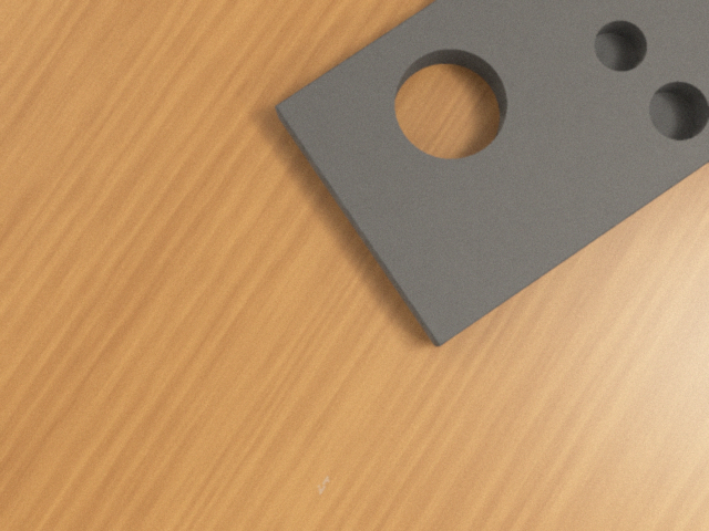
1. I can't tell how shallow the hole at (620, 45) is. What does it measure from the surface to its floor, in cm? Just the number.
1.1
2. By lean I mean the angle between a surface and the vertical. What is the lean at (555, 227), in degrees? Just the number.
90
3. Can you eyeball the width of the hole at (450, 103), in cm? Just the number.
3.4
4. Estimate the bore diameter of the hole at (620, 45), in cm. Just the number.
1.6
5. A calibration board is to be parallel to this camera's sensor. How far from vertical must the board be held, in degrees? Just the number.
85
